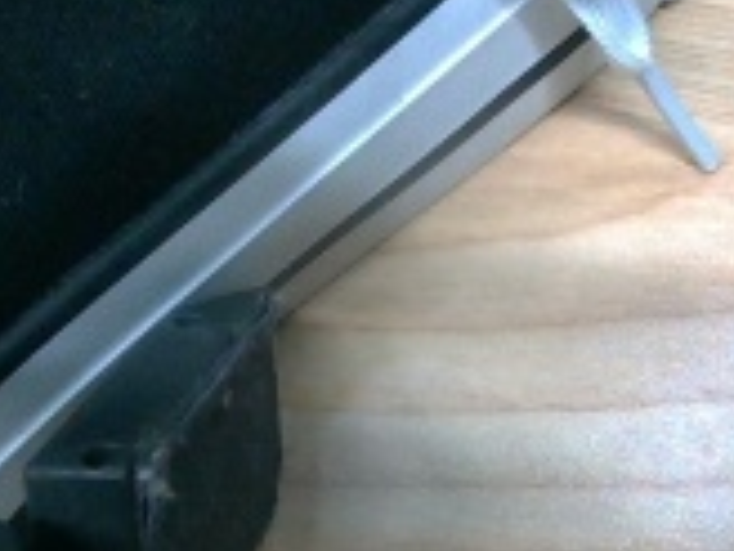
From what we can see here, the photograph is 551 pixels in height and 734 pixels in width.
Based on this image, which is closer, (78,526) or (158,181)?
(78,526)

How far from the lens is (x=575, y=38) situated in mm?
121

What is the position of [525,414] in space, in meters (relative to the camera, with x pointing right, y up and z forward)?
(0.018, -0.016, 0.110)

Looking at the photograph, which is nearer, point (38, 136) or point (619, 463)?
point (38, 136)

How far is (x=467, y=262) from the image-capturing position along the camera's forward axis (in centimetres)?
12.1

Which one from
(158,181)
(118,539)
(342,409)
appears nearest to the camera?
(118,539)

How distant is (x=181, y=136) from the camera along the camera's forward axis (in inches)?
3.63

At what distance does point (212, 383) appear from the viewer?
0.249ft

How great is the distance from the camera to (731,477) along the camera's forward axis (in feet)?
0.34

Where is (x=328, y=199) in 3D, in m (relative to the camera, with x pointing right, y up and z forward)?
(-0.004, 0.008, 0.106)

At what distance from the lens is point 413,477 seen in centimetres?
10.7

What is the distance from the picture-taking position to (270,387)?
0.290 feet

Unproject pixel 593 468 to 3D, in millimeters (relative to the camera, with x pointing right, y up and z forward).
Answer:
(25, -21, 105)

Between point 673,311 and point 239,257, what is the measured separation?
0.170ft

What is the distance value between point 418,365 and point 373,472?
0.046 feet

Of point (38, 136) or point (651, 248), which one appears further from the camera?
point (651, 248)

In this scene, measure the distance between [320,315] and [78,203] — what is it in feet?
0.12

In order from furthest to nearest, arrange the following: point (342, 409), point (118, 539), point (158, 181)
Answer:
point (342, 409), point (158, 181), point (118, 539)

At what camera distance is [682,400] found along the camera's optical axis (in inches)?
4.27

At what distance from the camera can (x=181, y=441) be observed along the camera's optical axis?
0.228 feet

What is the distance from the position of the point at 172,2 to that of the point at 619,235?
62mm

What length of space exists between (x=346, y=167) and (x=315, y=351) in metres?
0.02

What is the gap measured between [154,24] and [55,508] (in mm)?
43
